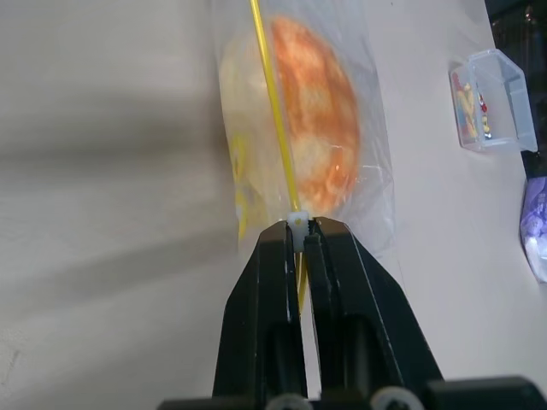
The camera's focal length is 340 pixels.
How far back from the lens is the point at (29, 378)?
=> I'd say 9.8 cm.
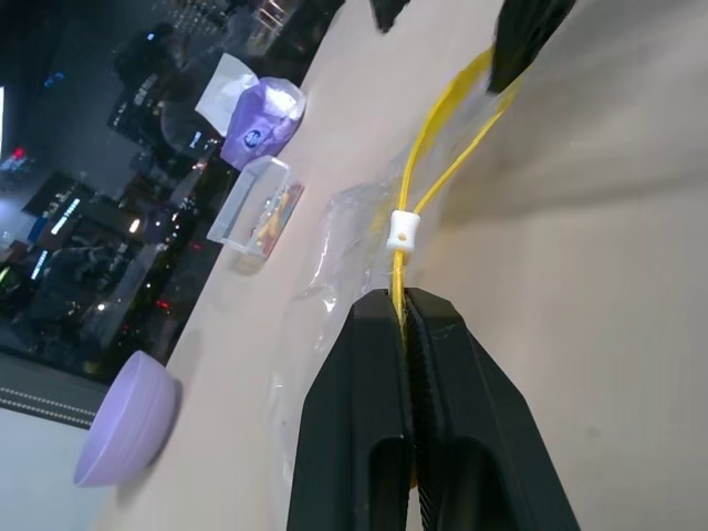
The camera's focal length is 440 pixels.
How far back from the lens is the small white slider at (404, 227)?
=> I'd say 10.3 cm.
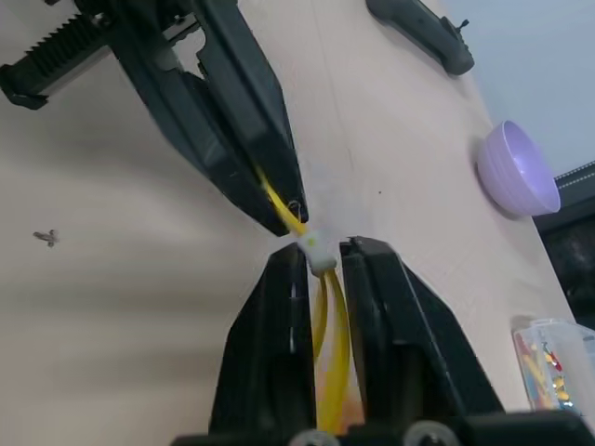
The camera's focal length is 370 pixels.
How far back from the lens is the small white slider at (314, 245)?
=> I'd say 9.1 cm.
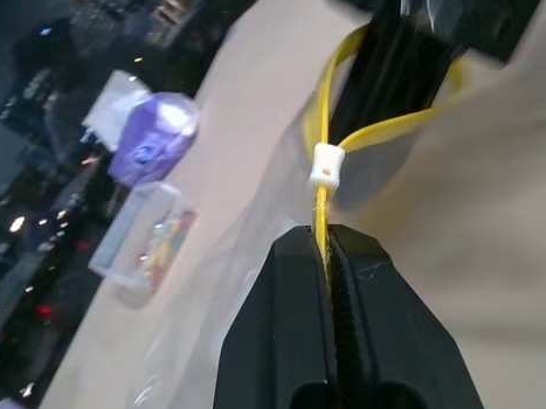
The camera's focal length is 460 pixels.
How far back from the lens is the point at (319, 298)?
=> I'd say 7.0 cm.
